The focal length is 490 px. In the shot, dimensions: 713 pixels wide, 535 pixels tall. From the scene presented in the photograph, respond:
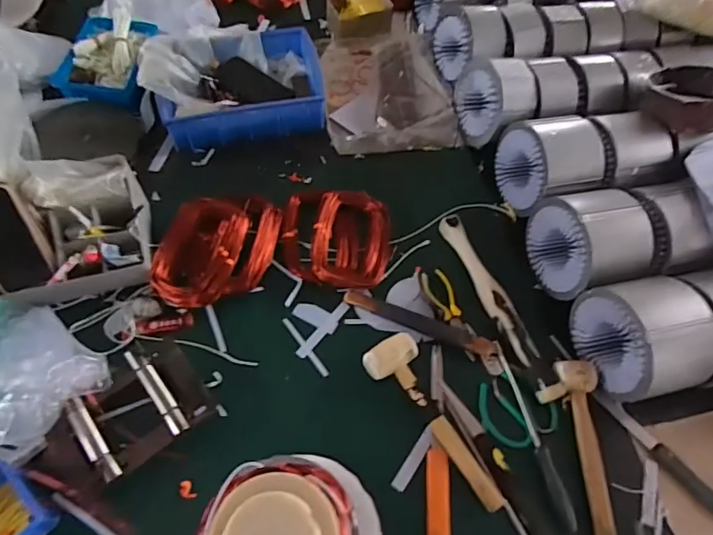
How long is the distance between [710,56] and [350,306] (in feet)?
2.828

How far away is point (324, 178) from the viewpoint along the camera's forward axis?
926mm

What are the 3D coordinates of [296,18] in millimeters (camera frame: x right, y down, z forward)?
(-136, -565, 1117)

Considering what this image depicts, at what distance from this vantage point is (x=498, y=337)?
0.739 meters

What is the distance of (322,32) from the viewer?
1101mm

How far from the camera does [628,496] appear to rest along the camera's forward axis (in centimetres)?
65.4

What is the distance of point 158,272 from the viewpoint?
0.742 meters

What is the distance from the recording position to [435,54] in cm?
103.2

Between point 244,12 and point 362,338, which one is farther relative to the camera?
point 244,12

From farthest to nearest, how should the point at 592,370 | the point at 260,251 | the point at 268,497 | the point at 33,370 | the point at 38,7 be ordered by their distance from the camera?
the point at 38,7 → the point at 260,251 → the point at 592,370 → the point at 33,370 → the point at 268,497

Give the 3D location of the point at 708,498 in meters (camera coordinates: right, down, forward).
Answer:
(0.462, 0.303, 0.650)

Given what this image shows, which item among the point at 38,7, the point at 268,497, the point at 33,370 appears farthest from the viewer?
the point at 38,7

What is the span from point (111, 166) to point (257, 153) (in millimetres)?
264

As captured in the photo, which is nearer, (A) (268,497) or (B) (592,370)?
(A) (268,497)

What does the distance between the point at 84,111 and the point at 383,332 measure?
0.691 m

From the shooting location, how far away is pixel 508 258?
2.674ft

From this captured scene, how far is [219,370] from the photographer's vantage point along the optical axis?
70.5 centimetres

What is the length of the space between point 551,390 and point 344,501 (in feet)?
1.174

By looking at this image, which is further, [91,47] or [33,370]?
[91,47]

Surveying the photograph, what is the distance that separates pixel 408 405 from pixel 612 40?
0.850 meters

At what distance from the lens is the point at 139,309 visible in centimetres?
72.6

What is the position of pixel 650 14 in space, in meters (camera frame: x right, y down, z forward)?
(0.595, -0.512, 1.005)

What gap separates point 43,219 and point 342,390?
498mm
